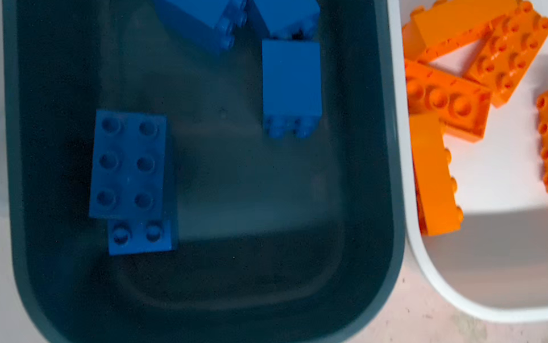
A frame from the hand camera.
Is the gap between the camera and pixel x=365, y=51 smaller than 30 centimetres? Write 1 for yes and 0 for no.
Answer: 1
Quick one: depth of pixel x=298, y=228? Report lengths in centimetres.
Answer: It's 22.9 centimetres away.
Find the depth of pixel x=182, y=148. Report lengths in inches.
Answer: Maybe 9.3 inches.
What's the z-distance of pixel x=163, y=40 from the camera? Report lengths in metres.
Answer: It's 0.245 metres away.
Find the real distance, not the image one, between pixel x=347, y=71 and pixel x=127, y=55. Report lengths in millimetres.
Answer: roughly 130 millimetres
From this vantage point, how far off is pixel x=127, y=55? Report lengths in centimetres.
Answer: Depth: 24.3 centimetres.
